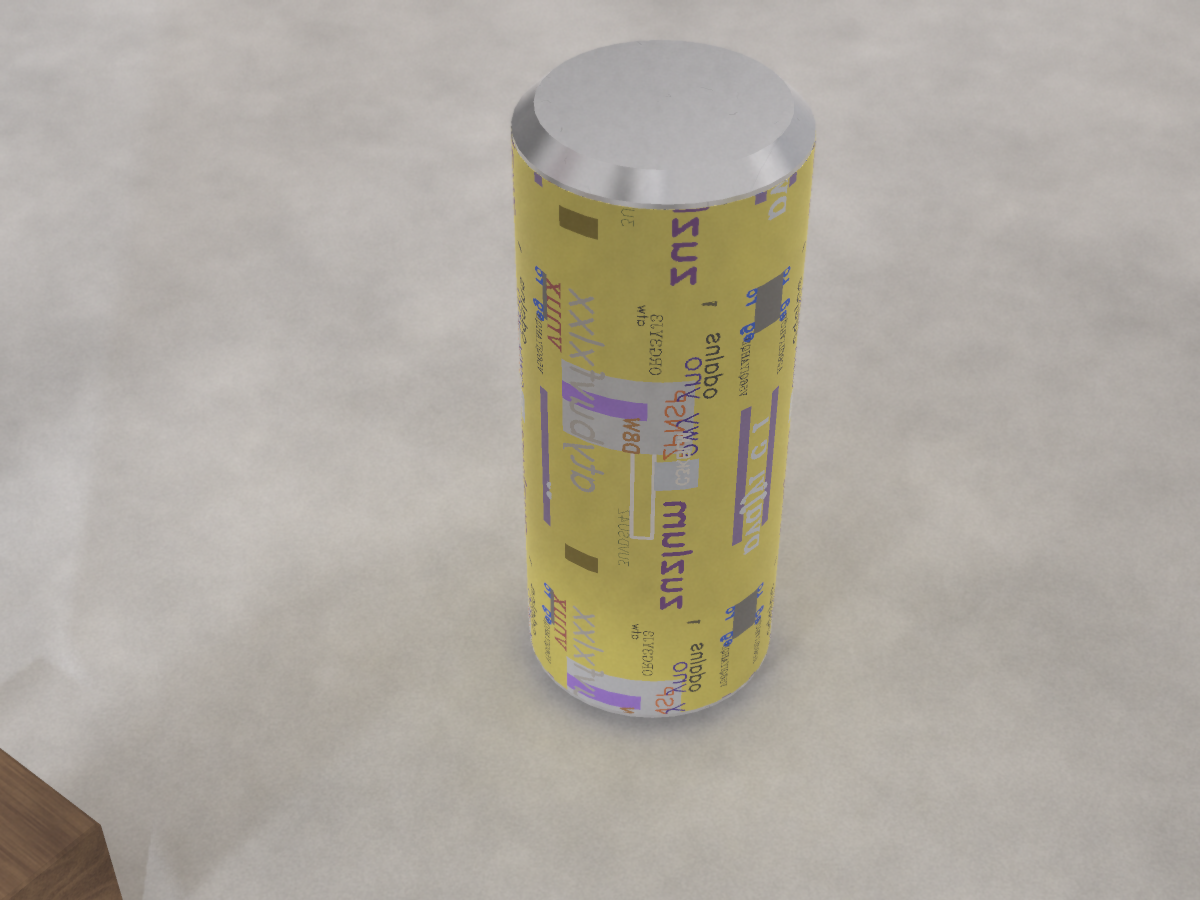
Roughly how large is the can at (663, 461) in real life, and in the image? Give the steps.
Actual span ≈ 13.8 cm
Edges: (663, 40), (663, 716)
Apparent span = 716 - 40 = 676 px
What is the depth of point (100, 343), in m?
0.475
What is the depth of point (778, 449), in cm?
34.0
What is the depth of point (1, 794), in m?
0.313
